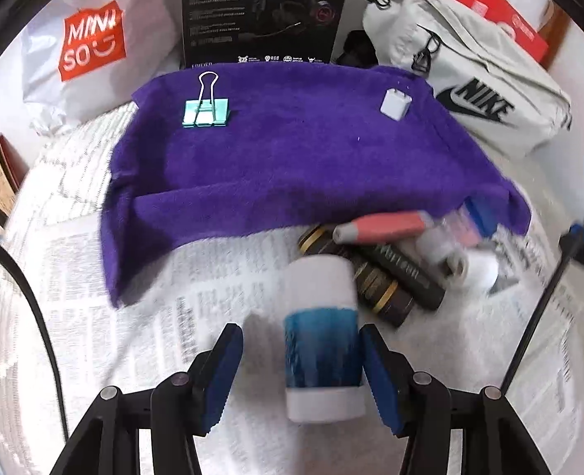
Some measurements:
Order point column 482, row 243 and point column 436, row 141 by distance to the camera: which is closest?

point column 482, row 243

Would point column 471, row 284 be more than 200 mm from the camera in this shot? Return a boolean.

false

Which is closer to where the photo was taken from, point column 418, row 305 or point column 127, row 89?

point column 418, row 305

What's the camera's distance to point column 192, row 243, in mm?

152

Distance of point column 482, row 243 relative to point column 418, row 305, in mm?

105

Point column 378, row 418 — depth, in mm?

104

How distant is point column 436, row 141 from point column 127, row 89, in mm?

377

Based on this photo, what's the distance between point column 192, row 243 and point column 378, row 418, in mm?

150

